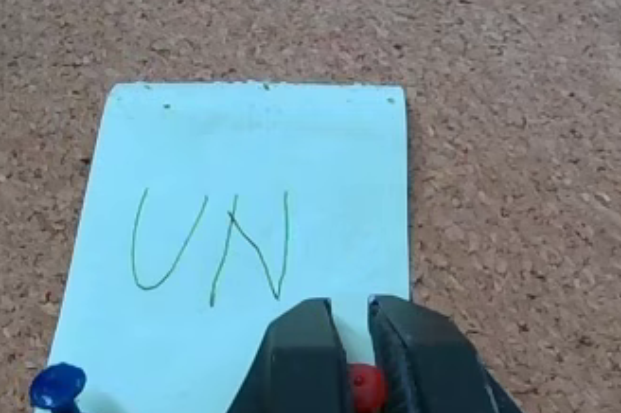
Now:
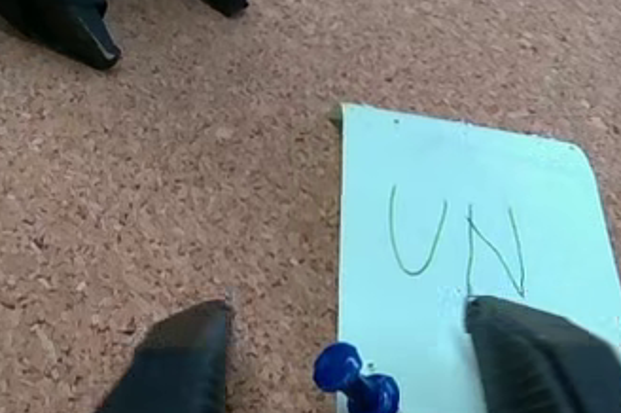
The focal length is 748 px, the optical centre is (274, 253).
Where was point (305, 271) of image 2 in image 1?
[15, 185]
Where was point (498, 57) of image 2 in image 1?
out of view
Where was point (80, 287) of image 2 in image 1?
out of view
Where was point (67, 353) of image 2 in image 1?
out of view
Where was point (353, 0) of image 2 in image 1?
out of view
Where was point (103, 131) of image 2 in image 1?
out of view
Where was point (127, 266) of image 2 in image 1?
out of view
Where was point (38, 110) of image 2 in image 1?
out of view
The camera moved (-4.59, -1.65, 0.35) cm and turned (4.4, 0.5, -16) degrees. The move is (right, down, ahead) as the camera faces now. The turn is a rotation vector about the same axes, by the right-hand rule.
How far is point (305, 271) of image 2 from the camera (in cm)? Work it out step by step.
In image 1: (15, 185)
Lens distortion: small
Corrected for the turn = (15, 185) rotated by (-4.4, -0.5, 16) degrees = (30, 173)
Parallax in x = 30 - 305 = -275 px
Pixels from centre = 30 - 274 = -244 px
Depth = (focal length × move right - pixels from centre × move ahead) / parallax = (748 × (-4.59) - (-244) × 0.35) / (-275) = (-3433.32 - (-85.4)) / (-275) = -3347.92 / (-275) = 12.2 cm
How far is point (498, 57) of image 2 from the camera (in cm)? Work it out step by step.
In image 1: out of view, so can't triangulate
Depth by eye ≈ 17.5 cm
